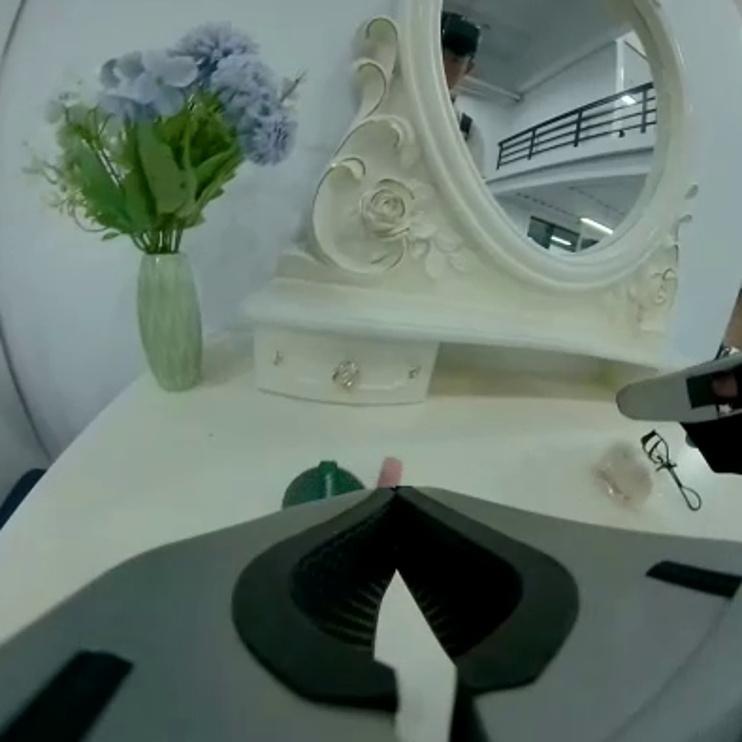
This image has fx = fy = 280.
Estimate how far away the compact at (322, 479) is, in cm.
17.7
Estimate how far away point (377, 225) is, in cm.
30.0
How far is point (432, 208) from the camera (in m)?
0.318
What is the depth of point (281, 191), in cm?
32.1
